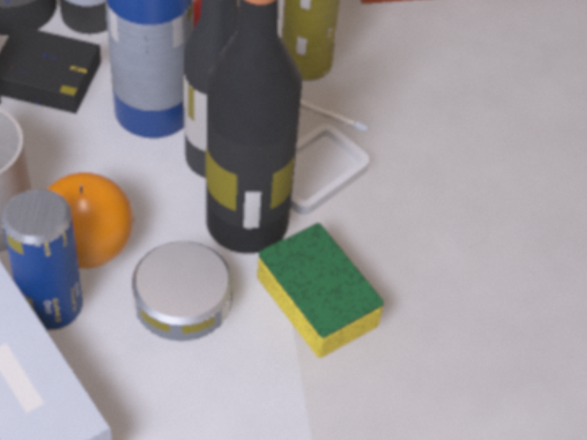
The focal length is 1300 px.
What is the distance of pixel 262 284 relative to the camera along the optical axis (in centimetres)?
113.8

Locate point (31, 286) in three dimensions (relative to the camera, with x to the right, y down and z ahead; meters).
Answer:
(-0.209, 0.053, 1.045)

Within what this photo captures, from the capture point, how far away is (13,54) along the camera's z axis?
4.101ft

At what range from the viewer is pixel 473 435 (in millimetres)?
1066

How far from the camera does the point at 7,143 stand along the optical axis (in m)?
1.14

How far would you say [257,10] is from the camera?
0.95 m

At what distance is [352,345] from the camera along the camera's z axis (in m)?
1.11

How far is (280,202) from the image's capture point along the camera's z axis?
111.7 centimetres

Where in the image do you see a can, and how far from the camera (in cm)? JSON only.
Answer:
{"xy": [182, 291], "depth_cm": 109.1}

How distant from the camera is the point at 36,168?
3.951ft

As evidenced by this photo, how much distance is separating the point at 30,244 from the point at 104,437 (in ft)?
0.52

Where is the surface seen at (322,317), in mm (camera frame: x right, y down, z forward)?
(24, 81, 1079)
